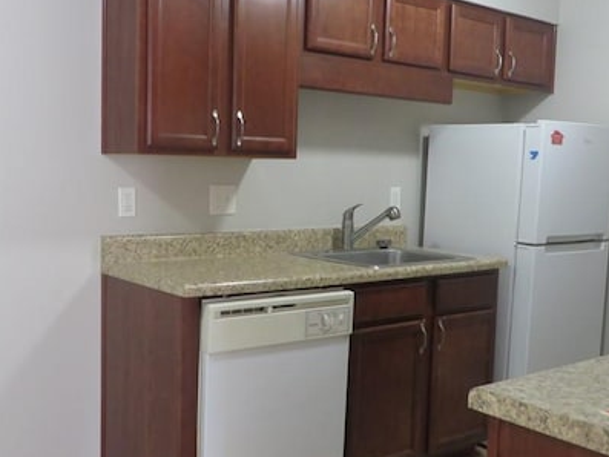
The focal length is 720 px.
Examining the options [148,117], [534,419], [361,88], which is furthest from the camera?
[361,88]

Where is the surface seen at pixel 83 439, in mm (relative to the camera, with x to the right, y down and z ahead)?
(-839, 801, 2704)

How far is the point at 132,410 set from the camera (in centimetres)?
252

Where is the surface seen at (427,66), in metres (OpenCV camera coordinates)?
(0.55, -0.73, 3.26)

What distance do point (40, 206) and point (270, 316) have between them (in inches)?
36.2

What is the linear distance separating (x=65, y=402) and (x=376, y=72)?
6.00 ft

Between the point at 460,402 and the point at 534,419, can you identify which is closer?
the point at 534,419

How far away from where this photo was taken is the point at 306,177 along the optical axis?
3.28 meters

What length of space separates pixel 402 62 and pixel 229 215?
1016 mm

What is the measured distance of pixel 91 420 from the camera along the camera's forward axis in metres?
2.72

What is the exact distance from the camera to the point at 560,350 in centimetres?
344

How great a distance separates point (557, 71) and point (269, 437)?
2.59m

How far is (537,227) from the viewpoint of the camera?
3.23 meters

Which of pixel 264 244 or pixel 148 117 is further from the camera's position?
pixel 264 244

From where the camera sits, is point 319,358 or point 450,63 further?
point 450,63

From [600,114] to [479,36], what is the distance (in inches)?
31.8

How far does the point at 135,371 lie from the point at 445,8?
211 centimetres

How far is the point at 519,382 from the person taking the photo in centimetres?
129

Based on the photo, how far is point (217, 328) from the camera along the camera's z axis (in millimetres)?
2228

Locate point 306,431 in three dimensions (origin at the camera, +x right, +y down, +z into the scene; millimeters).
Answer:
(4, 708, 2505)

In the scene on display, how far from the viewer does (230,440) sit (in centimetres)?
232

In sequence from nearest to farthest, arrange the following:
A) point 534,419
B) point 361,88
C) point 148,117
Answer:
point 534,419, point 148,117, point 361,88

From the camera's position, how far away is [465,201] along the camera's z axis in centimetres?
348
